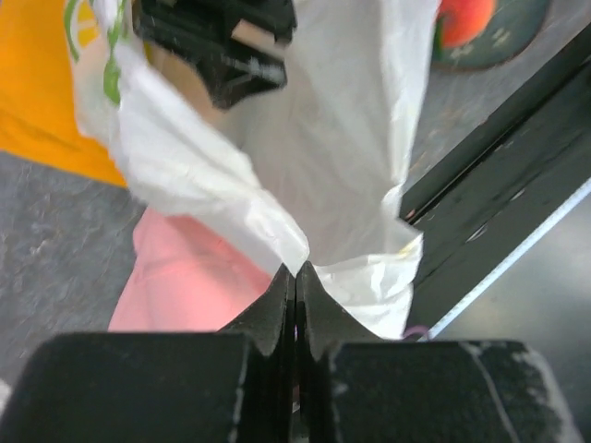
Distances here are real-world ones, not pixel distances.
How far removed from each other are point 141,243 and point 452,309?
0.368 meters

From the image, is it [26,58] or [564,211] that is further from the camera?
[564,211]

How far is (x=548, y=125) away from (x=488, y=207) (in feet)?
0.415

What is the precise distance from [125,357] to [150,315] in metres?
0.329

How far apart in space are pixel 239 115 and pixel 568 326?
0.495 meters

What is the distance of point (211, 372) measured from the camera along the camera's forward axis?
3.2 cm

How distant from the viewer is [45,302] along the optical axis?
38.2 cm

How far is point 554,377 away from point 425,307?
0.214 metres

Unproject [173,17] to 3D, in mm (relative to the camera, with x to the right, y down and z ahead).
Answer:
(-70, -112, 195)

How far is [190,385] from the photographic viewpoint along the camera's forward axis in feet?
0.102

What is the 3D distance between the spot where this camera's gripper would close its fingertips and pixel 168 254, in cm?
19.6

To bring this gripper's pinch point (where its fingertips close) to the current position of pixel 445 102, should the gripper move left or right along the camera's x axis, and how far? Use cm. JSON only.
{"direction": "right", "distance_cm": 17.1}

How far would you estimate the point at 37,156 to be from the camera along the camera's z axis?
0.360m

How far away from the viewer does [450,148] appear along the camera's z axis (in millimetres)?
427

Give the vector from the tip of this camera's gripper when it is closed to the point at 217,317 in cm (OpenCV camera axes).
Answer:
(-7.2, 6.5, 17.0)

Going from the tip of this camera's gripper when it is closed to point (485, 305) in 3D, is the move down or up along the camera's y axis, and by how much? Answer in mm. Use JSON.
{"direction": "down", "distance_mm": 85}

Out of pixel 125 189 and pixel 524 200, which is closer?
pixel 125 189

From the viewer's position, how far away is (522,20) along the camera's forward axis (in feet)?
1.328

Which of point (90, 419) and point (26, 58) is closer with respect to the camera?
point (90, 419)

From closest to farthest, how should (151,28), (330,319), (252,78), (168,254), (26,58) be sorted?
(330,319) → (151,28) → (252,78) → (168,254) → (26,58)

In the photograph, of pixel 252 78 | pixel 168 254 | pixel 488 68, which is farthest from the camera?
pixel 488 68

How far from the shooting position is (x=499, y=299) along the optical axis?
0.454 metres

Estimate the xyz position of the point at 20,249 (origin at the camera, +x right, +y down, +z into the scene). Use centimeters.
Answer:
(-29.2, 2.8, 37.3)

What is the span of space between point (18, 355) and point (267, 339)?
1.458ft

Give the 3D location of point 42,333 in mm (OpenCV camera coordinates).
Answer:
(-278, 119, 385)

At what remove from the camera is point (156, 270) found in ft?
1.023

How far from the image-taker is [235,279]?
340 mm
